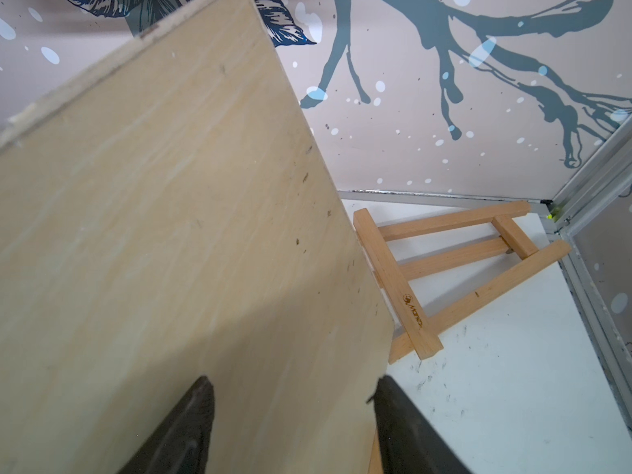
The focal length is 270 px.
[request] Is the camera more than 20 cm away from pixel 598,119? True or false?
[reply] True
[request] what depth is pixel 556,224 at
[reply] 47.3 cm
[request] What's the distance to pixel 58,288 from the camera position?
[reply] 6.3 cm
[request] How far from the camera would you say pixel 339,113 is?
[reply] 41.1 cm
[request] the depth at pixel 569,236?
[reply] 47.2 cm
